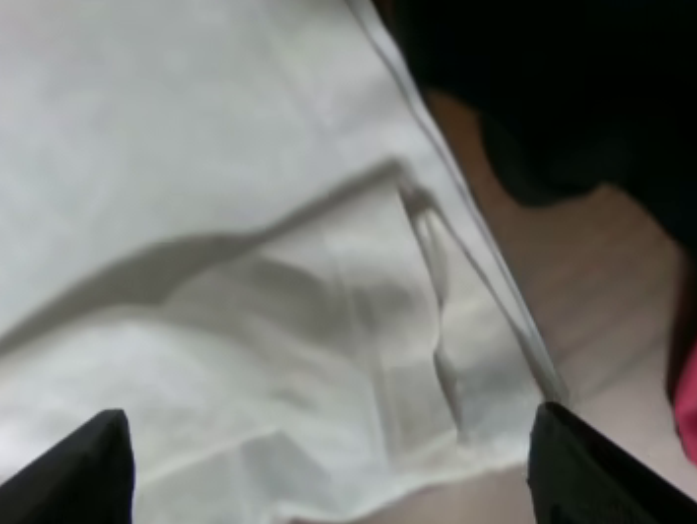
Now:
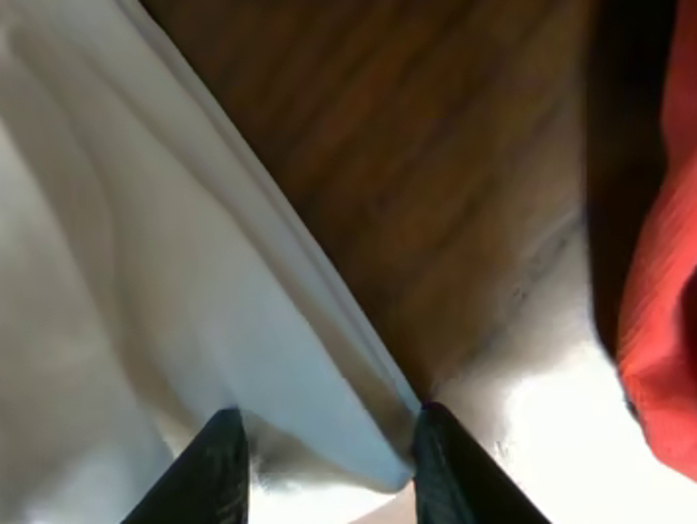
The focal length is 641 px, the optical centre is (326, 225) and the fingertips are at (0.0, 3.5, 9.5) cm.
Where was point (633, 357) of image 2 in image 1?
[681, 406]
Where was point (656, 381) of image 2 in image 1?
[691, 420]
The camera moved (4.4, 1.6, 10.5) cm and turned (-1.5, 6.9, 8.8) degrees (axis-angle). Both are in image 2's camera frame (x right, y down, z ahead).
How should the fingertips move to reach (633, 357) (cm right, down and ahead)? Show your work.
Same point in image 1: (681, 406)
Lens distortion: small, but the shift is too small to rely on once the turn is undone
Depth by eye ≈ 8.4 cm
Right of the camera = (x − centre x) × depth ÷ focal length = (633 − 326) × 8.4 ÷ 641 = 4.0 cm
Down from the camera = (y − centre y) × depth ÷ focal length = (357 − 225) × 8.4 ÷ 641 = 1.7 cm
From the fingertips = (right, down, depth) − fingertips = (4.0, 1.7, 8.4) − (0.0, 3.5, 9.5) = (4.0, -1.8, -1.1) cm
Would the fingertips close on that exact spot? no
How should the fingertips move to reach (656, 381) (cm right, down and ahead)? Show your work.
Same point in image 1: (691, 420)
Lens distortion: too large to triangulate
Depth by eye ≈ 8.4 cm
Right of the camera = (x − centre x) × depth ÷ focal length = (656 − 326) × 8.4 ÷ 641 = 4.3 cm
Down from the camera = (y − centre y) × depth ÷ focal length = (381 − 225) × 8.4 ÷ 641 = 2.0 cm
From the fingertips = (right, down, depth) − fingertips = (4.3, 2.0, 8.4) − (0.0, 3.5, 9.5) = (4.3, -1.5, -1.1) cm
Would the fingertips close on that exact spot? maybe
